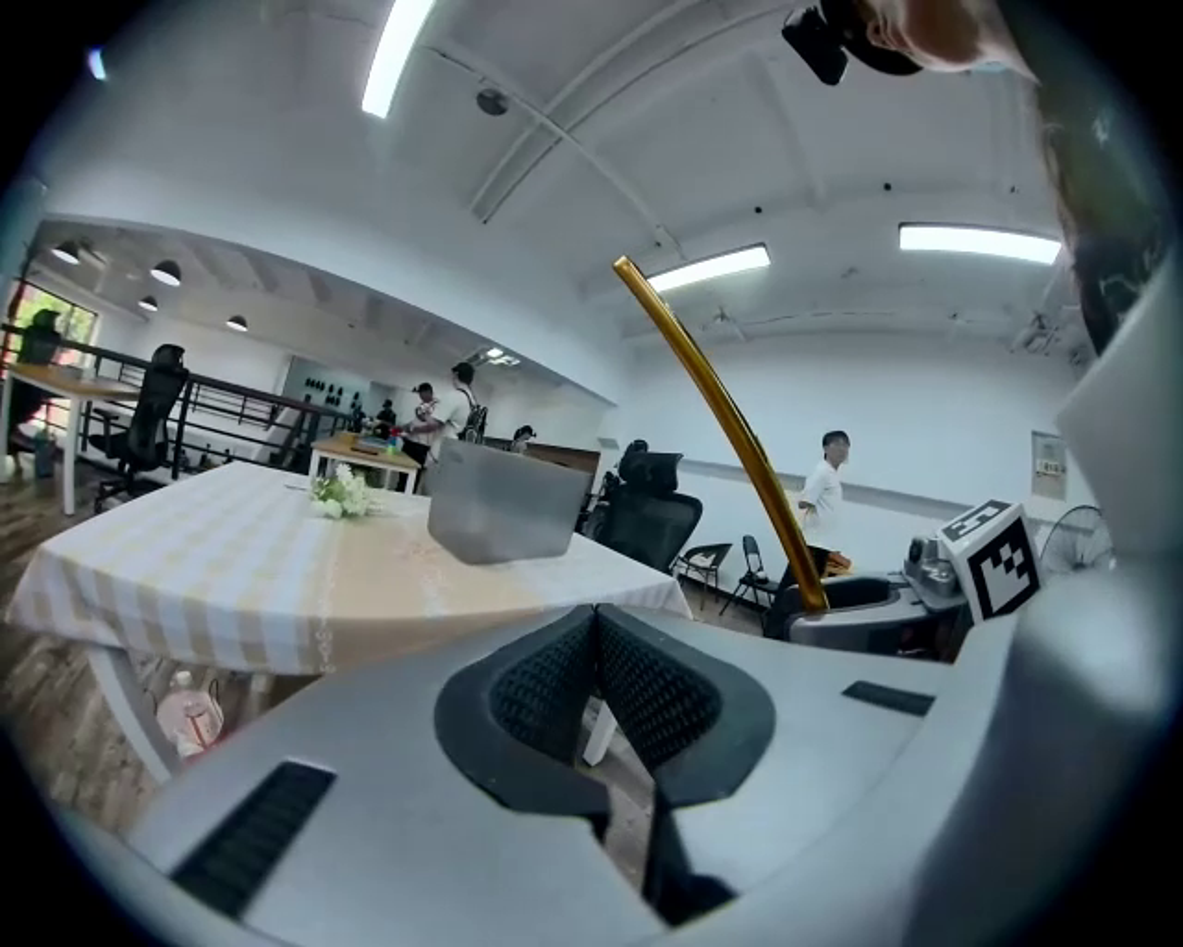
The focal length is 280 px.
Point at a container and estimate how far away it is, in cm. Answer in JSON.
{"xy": [503, 505], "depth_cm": 61.4}
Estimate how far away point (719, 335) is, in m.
3.616
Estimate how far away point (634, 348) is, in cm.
462.8
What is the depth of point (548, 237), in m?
2.868
